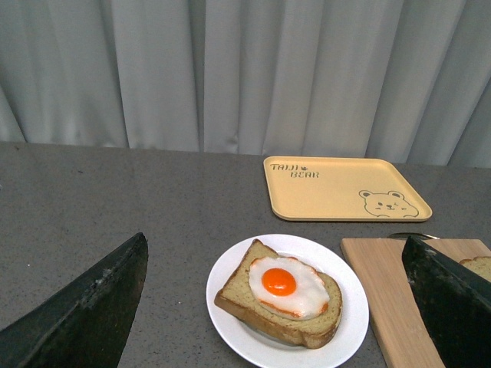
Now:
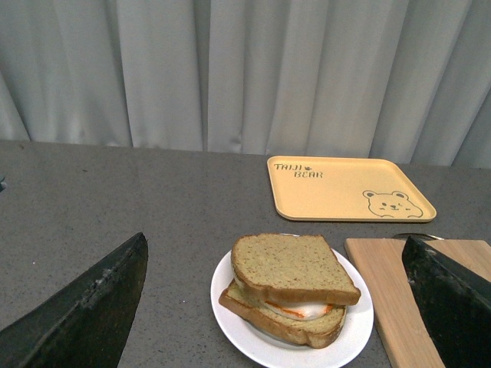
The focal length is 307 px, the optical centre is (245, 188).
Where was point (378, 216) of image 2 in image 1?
[374, 216]
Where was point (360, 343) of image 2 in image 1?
[355, 343]
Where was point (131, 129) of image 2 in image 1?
[127, 130]
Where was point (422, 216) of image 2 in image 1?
[418, 216]
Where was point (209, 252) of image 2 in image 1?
[204, 253]
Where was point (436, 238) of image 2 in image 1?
[431, 238]
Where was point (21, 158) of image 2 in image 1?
[17, 159]
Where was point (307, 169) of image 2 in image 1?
[303, 169]
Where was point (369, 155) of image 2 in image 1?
[365, 154]
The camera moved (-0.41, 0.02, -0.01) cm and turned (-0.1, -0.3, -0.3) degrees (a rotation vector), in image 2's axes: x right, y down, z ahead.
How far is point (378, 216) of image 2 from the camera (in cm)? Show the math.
Match in image 1: (374, 216)
Lens distortion: small
Corrected for the turn = (374, 216) rotated by (0.1, 0.3, 0.3) degrees = (376, 216)
Shift in x = 376 − 378 = -2 px, too small to triangulate
Depth ≈ 57.4 cm
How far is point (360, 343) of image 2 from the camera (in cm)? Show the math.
Match in image 1: (355, 343)
Lens distortion: small
Corrected for the turn = (355, 343) rotated by (0.1, 0.3, 0.3) degrees = (356, 343)
Shift in x = 356 − 360 = -4 px, too small to triangulate
Depth ≈ 33.2 cm
